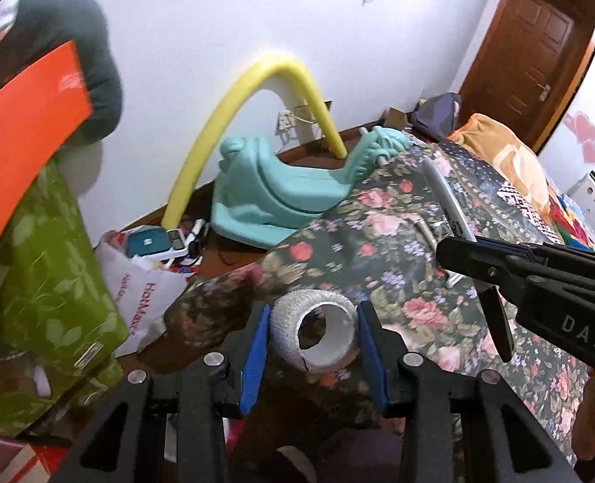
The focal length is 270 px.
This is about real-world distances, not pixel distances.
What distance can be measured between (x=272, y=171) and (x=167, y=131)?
34.0 cm

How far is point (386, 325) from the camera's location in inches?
10.08

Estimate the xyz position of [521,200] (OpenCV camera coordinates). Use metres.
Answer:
(0.540, -0.101, 0.467)

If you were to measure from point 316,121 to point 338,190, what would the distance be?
1.402 ft

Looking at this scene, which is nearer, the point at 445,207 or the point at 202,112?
the point at 445,207

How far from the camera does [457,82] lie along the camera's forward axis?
2028 mm

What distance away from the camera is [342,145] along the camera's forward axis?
1.225 metres

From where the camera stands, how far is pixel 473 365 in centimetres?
25.4

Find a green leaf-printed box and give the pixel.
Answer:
(50, 275)

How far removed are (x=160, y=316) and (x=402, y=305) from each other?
60.5 cm

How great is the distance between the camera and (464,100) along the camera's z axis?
6.849 ft

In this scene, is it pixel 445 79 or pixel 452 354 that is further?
pixel 445 79

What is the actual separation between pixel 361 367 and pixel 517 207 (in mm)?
528

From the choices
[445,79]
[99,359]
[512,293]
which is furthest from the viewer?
[445,79]

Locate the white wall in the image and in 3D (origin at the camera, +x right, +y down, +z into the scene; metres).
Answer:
(193, 29), at (-0.275, -0.535, 0.474)

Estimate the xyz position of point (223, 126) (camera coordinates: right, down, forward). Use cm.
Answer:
(-23.2, -35.1, 74.2)

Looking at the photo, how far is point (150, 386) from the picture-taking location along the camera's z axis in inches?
2.57

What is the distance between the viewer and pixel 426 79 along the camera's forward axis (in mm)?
1618

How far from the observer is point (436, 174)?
13.6 centimetres
